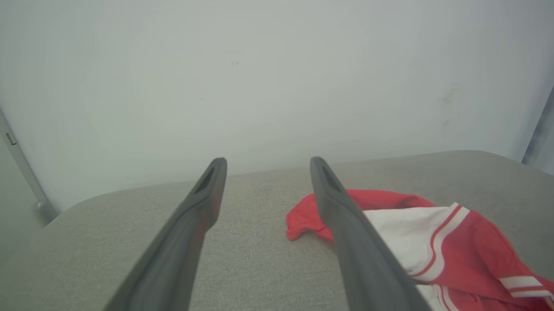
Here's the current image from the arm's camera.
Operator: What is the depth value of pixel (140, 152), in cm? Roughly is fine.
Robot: Around 62 cm.
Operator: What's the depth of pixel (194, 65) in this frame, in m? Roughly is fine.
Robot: Around 0.56 m.
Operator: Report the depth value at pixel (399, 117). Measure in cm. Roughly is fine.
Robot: Around 72 cm.
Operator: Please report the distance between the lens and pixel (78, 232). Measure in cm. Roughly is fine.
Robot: Around 34 cm.
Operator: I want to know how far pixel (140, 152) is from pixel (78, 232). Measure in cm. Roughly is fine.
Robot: Around 32 cm.
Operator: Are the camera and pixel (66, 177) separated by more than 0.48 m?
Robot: Yes.
